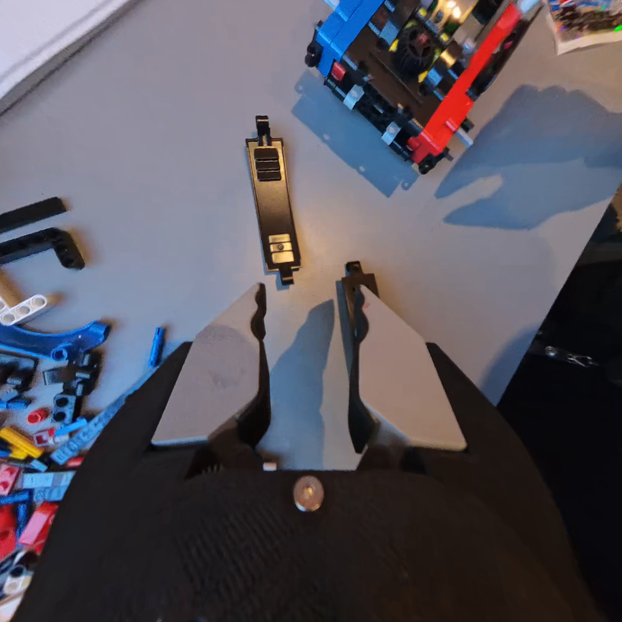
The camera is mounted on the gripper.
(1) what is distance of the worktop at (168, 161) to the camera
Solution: The worktop at (168, 161) has a depth from the camera of 160 mm.
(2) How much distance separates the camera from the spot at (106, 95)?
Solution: The depth at the spot at (106, 95) is 151 mm.
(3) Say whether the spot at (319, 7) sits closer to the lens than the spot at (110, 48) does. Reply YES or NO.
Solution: NO
